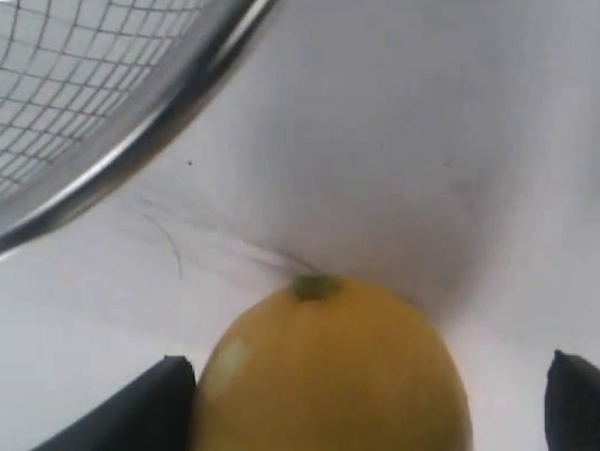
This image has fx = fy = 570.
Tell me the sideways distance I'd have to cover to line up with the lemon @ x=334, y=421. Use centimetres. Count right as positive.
-0.7
